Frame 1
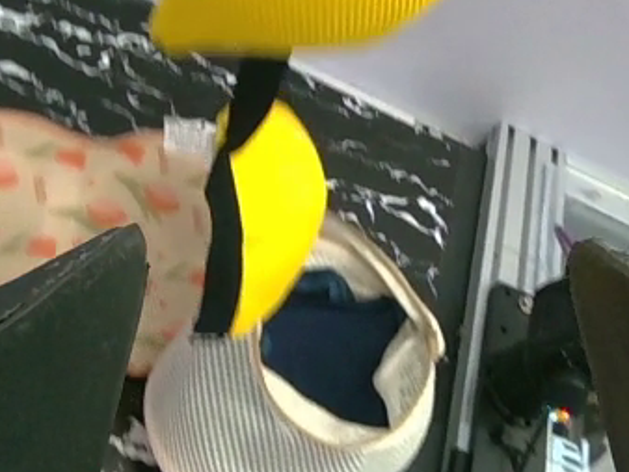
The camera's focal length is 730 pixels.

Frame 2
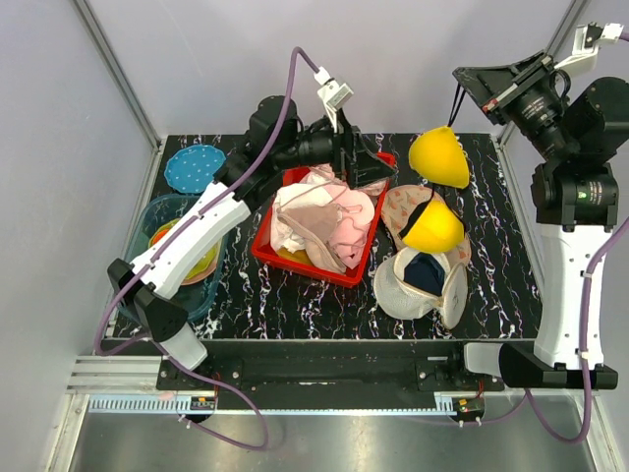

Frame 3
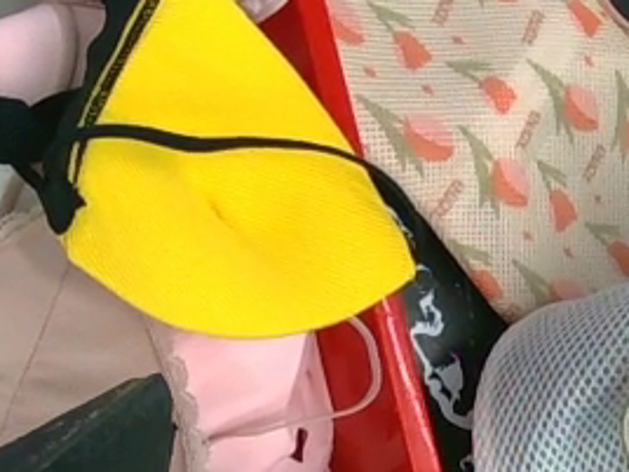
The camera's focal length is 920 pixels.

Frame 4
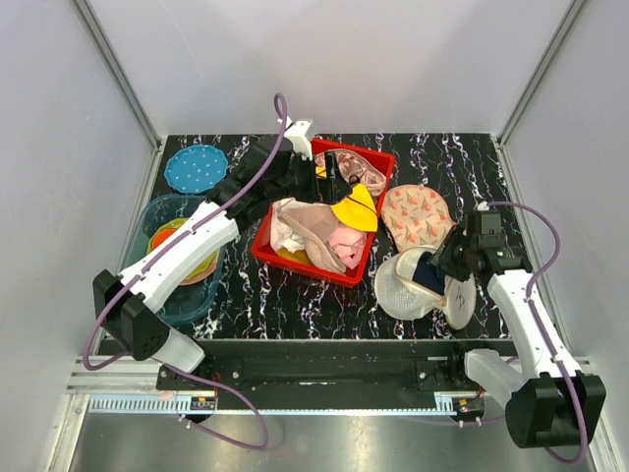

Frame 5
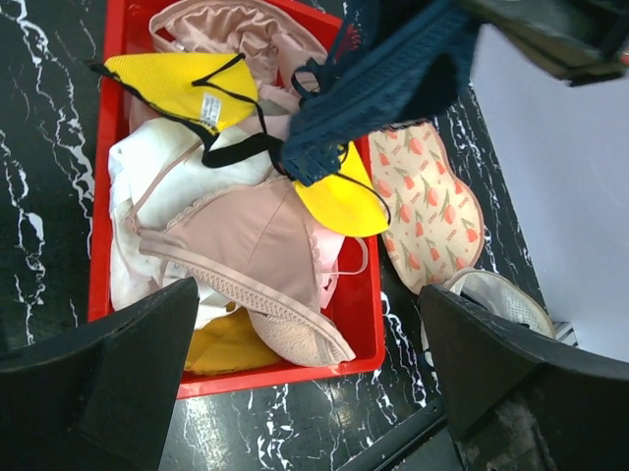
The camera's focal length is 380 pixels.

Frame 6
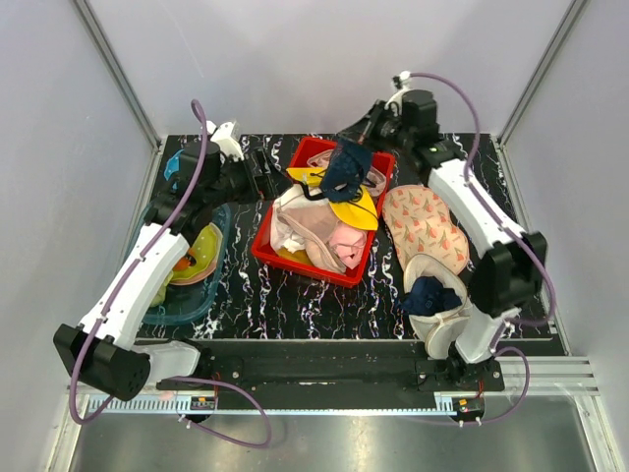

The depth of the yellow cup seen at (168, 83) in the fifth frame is 13.5 inches.
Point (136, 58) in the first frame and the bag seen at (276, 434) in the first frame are 15.5 inches apart.
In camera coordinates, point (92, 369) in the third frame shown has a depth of 12.8 inches.
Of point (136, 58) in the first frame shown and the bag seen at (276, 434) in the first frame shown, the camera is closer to the bag seen at (276, 434) in the first frame shown.
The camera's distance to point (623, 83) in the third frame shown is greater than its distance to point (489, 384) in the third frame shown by 3.1 inches.
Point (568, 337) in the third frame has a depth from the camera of 15.8 inches.
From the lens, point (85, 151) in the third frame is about 12.2 inches away.
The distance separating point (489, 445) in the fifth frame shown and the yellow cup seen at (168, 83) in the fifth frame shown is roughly 14.2 inches.
